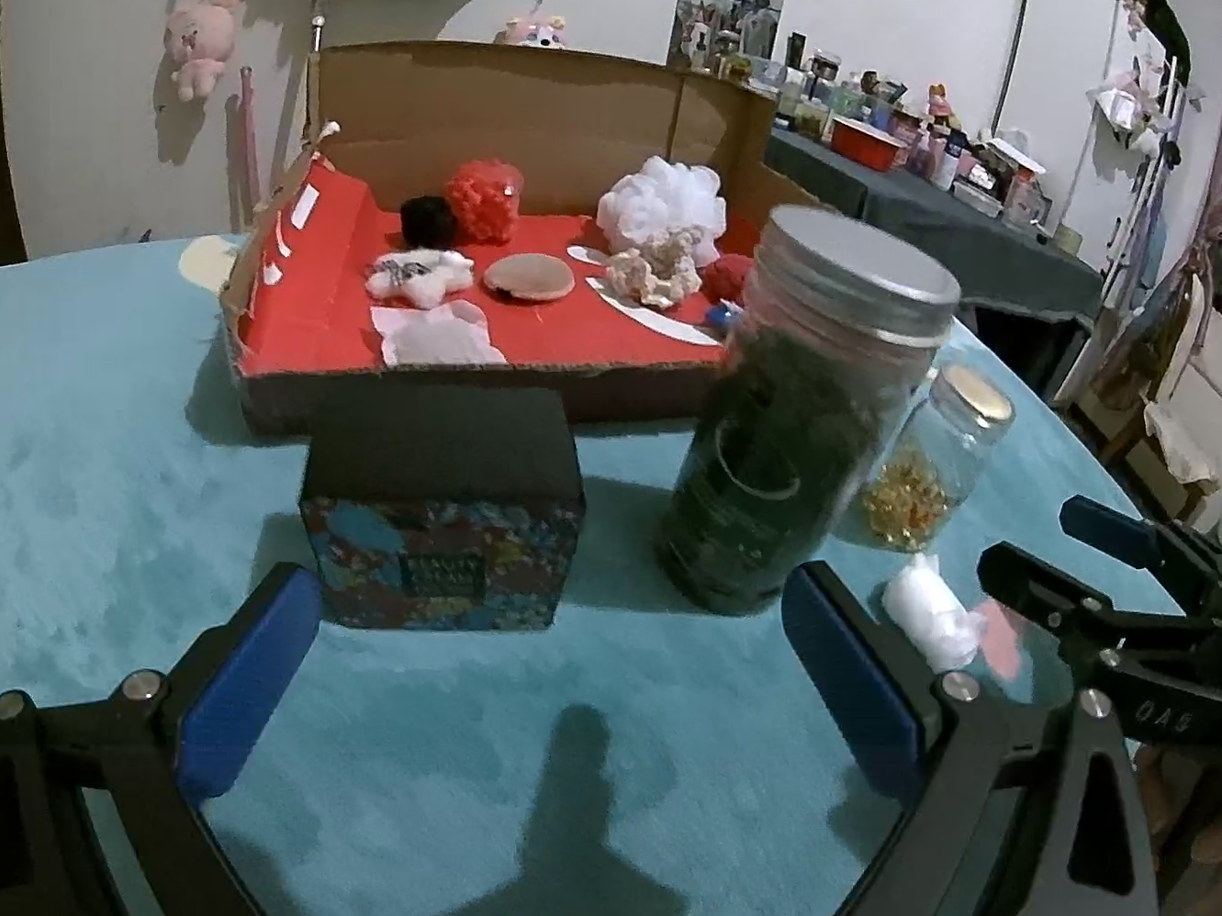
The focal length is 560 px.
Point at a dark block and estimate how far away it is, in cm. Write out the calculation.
Pixel: (443, 499)
Opposite edges: (300, 502), (584, 509)
Span in pixels = √((584 − 300)² + (509 − 502)²) = 284 px
Physical span ≈ 6.6 cm
Depth = focal length × physical span / span in pixels = 560 × 6.6 / 284 = 13.0 cm
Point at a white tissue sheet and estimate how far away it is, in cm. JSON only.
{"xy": [917, 599], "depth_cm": 17.3}
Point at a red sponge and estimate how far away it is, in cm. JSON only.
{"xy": [723, 280], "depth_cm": 35.5}
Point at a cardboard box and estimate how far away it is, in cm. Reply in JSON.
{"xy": [418, 110], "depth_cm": 36.8}
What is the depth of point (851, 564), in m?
0.20
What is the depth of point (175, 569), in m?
0.16
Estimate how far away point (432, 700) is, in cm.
14.4
